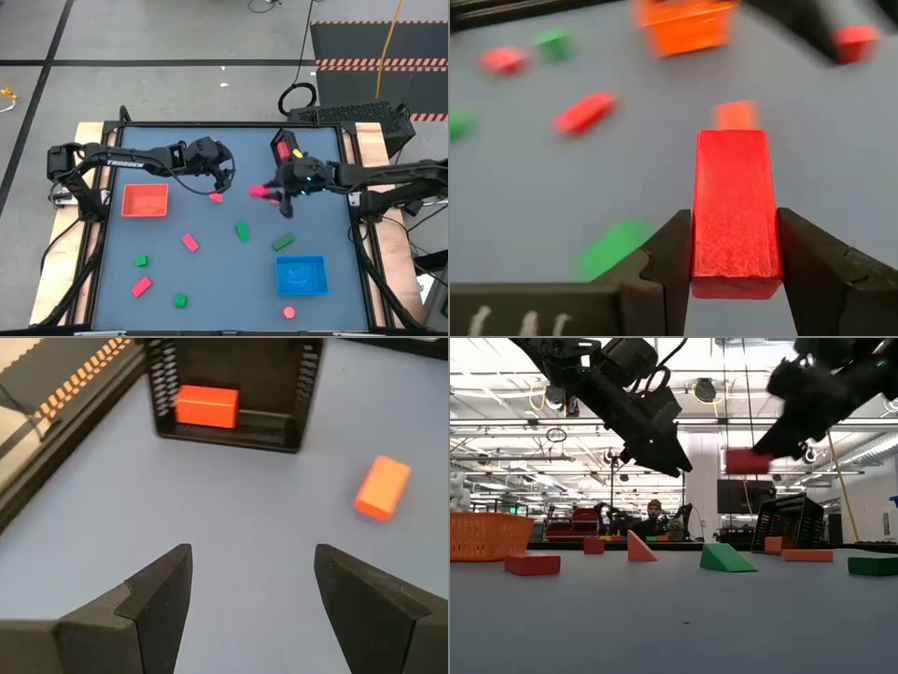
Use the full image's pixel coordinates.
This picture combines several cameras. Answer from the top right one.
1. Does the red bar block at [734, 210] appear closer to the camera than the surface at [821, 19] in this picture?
Yep
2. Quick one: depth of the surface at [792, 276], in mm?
~82 millimeters
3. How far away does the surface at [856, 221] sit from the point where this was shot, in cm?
~23.4 centimeters
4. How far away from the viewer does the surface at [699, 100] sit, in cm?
~35.3 centimeters
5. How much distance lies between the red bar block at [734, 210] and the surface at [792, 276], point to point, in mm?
~26 millimeters
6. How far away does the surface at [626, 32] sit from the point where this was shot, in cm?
~47.4 centimeters
